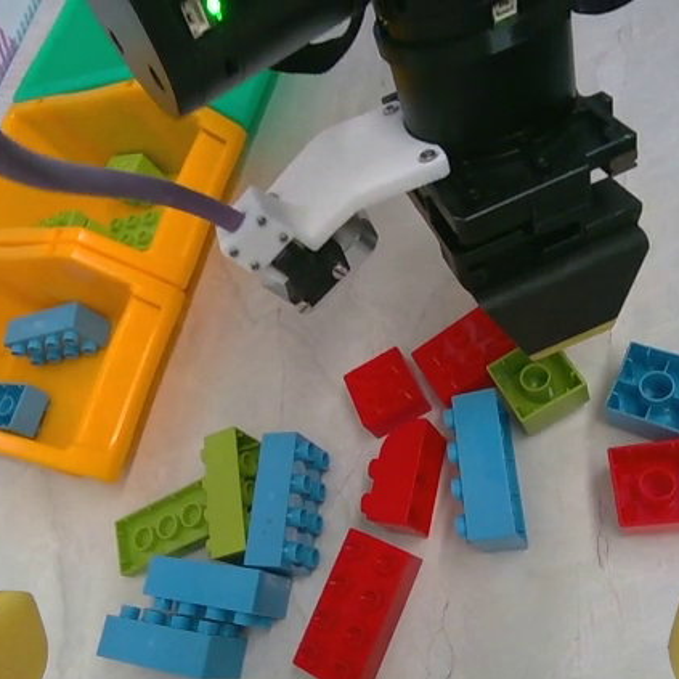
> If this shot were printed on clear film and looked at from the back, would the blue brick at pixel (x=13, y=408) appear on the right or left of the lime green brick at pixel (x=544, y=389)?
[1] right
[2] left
1
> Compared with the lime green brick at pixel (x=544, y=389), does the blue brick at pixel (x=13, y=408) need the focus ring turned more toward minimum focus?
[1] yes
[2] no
2
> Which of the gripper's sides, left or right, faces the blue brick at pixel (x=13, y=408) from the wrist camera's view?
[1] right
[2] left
2
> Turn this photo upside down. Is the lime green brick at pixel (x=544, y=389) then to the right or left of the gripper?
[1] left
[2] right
1
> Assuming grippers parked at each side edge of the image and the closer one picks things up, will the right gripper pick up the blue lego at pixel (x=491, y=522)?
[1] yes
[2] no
1
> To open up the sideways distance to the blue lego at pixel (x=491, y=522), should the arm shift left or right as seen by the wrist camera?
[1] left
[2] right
1
